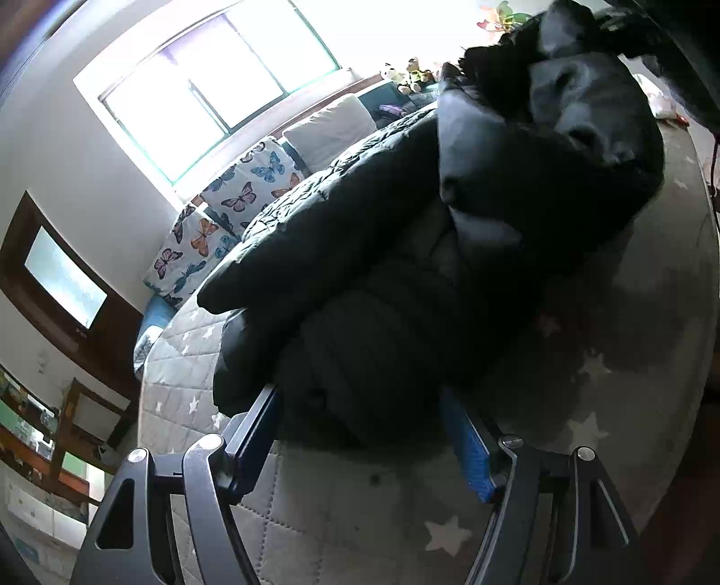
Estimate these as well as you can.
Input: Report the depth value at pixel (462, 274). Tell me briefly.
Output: Pixel (462, 274) lies at roughly 0.099 metres from the camera.
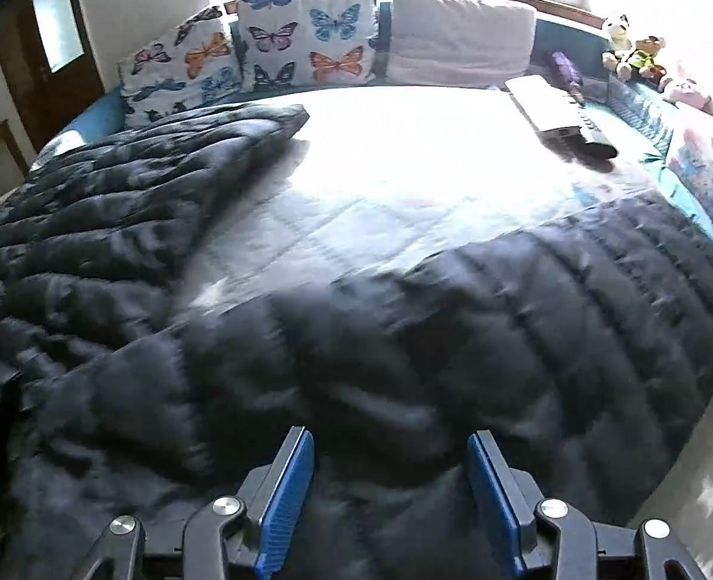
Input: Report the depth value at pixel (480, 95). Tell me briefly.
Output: Pixel (480, 95) lies at roughly 0.415 metres from the camera.
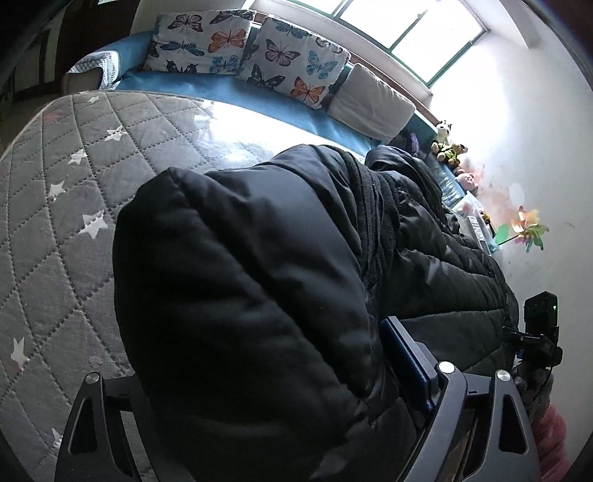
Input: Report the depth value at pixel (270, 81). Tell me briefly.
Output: Pixel (270, 81) lies at roughly 1.042 metres from the camera.
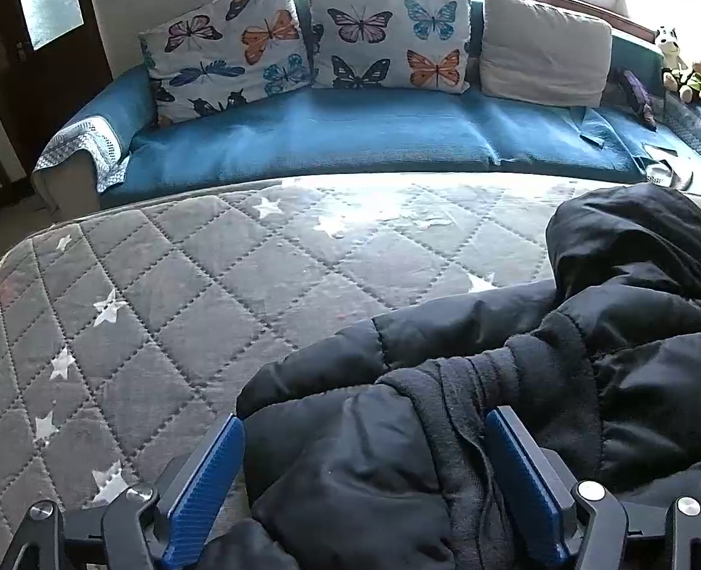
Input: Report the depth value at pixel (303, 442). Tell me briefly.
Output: Pixel (303, 442) lies at roughly 0.116 metres from the camera.
